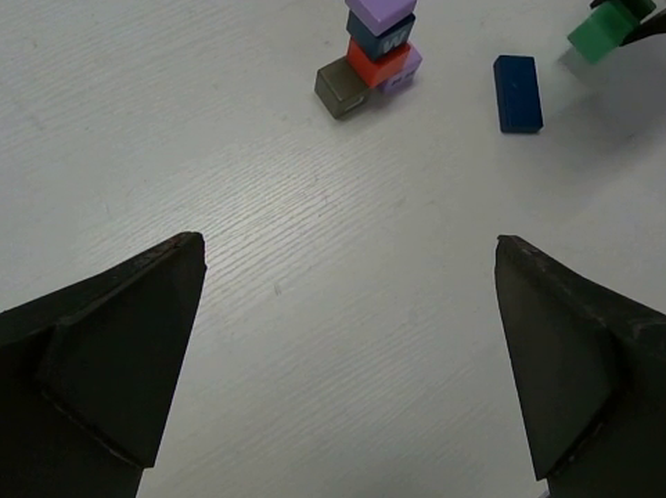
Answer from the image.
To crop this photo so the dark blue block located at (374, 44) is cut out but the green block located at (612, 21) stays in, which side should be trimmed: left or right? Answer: left
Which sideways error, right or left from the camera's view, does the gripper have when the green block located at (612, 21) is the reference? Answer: left
